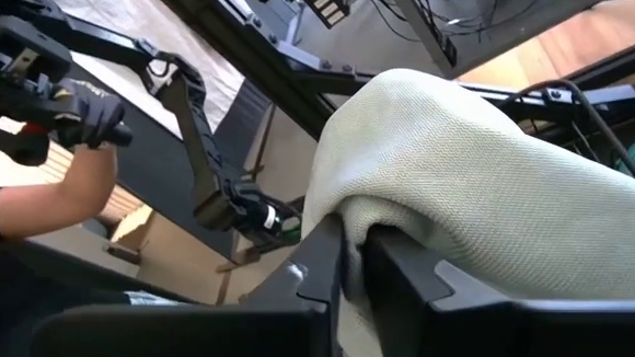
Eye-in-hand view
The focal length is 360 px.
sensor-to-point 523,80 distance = 17.5 inches.
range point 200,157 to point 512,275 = 20.8 inches.
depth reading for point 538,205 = 3.4 inches.
